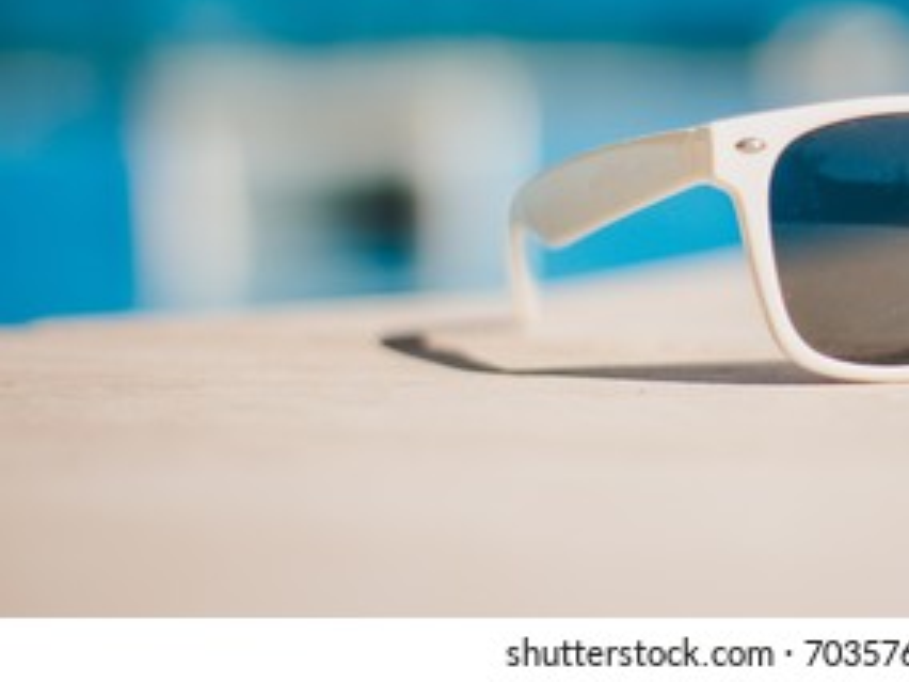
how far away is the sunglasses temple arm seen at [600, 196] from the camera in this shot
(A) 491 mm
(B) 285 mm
A
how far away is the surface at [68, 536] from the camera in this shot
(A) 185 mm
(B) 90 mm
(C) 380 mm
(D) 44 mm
C
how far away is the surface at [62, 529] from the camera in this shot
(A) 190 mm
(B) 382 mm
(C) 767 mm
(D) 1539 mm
B
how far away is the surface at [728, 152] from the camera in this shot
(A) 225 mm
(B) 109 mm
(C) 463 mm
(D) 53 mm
C
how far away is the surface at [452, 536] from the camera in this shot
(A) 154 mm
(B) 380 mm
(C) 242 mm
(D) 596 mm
B
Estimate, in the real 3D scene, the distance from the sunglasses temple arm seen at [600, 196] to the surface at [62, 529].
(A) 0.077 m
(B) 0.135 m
B
